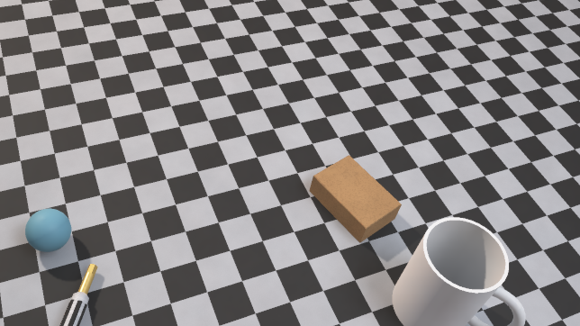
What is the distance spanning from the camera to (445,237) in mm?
553

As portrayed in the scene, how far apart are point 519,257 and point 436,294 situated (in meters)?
0.184

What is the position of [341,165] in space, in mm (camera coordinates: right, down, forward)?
(59, 3, 651)

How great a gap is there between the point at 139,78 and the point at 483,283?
48.2 centimetres

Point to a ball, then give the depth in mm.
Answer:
(48,230), 537 mm

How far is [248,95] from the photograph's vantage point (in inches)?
29.39

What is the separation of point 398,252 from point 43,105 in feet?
1.498

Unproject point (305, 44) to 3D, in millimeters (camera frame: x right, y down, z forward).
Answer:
(23, -173, 830)

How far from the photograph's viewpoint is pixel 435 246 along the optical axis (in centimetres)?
56.5

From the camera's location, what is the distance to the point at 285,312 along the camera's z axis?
55.9 centimetres

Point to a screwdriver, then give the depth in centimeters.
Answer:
(71, 321), 50.7 centimeters

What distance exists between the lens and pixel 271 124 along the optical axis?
71.8 cm

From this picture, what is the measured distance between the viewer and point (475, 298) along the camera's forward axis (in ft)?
1.615

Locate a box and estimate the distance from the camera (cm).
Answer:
[354,198], 62.2 cm

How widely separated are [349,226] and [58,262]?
304 millimetres

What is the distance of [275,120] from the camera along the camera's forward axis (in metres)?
0.724

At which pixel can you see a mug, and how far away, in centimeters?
(463, 266), 57.3 centimeters

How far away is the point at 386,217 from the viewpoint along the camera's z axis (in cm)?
62.2
